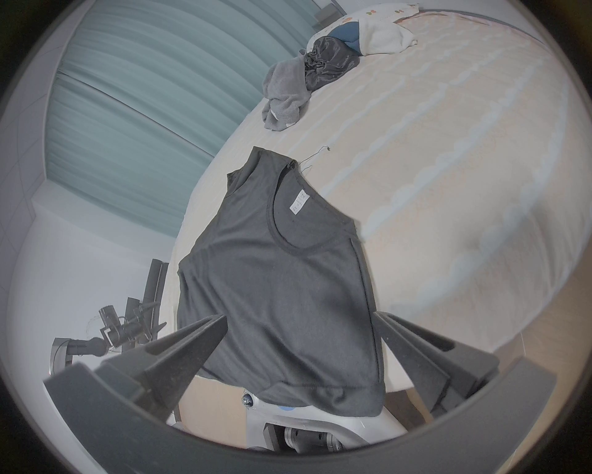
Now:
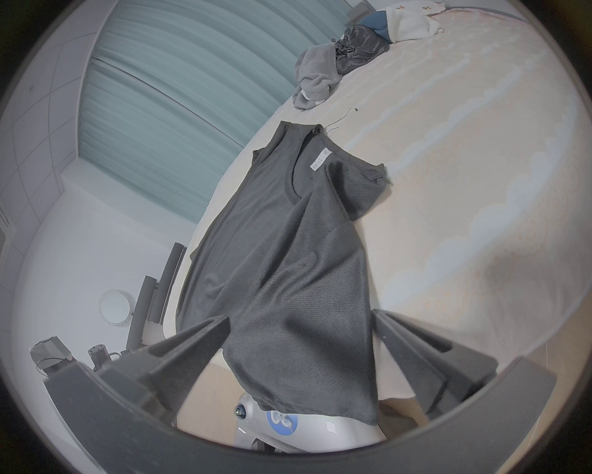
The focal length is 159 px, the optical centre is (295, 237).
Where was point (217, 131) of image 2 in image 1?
[185, 141]
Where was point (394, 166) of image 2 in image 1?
[361, 225]
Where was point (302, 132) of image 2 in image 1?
[277, 164]
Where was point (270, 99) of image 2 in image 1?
[238, 105]
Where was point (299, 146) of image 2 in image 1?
[275, 179]
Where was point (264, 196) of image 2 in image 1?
[248, 231]
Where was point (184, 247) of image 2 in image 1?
[164, 263]
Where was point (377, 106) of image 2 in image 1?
[348, 148]
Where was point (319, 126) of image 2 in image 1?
[294, 161]
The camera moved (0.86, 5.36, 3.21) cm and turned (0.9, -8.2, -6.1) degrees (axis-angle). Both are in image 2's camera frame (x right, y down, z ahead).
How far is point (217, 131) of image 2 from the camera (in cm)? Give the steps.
In image 1: (185, 141)
Lens distortion: too large to triangulate
Estimated depth ≈ 134.4 cm
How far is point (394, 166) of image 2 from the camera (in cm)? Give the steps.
In image 1: (361, 225)
Lens distortion: too large to triangulate
Estimated depth ≈ 10.5 cm
